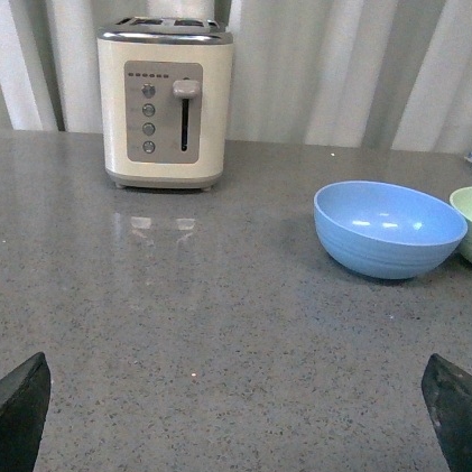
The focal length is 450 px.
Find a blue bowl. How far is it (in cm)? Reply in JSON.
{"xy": [386, 230], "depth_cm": 45.4}
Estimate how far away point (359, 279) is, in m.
0.41
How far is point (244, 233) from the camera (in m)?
0.48
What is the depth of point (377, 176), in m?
0.66
